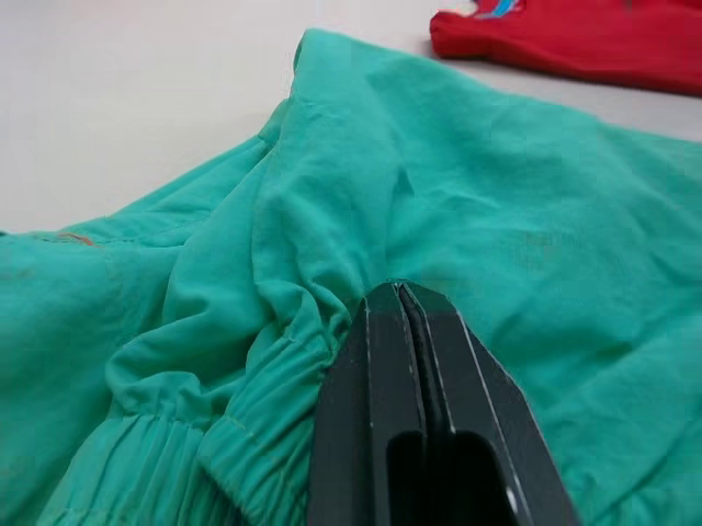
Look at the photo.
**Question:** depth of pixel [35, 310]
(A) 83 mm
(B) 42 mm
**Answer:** A

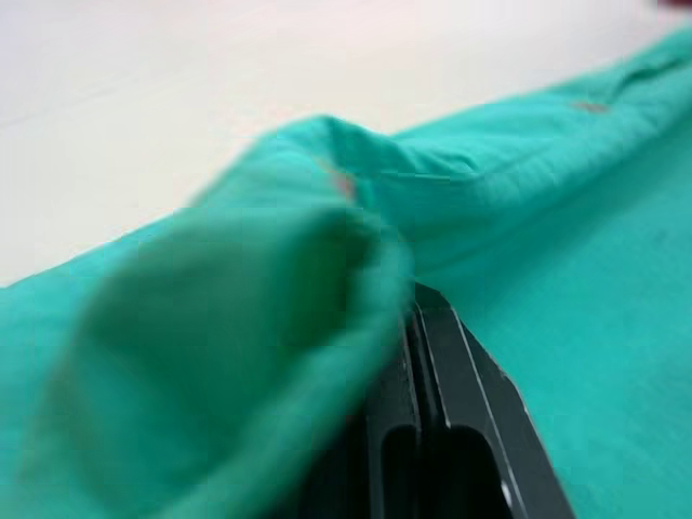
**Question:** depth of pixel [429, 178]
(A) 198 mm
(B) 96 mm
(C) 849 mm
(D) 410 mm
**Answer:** B

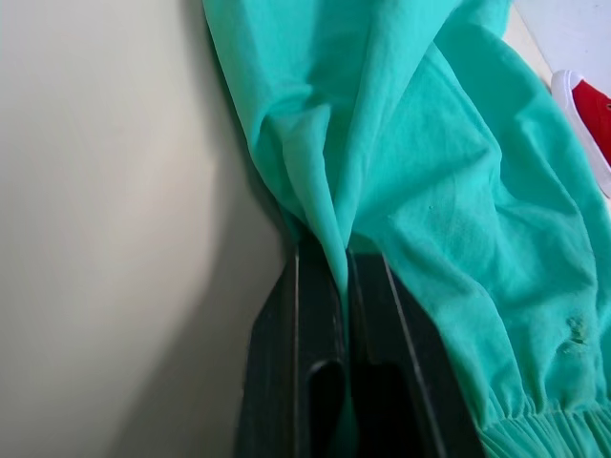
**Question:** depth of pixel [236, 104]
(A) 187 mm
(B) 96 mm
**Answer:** B

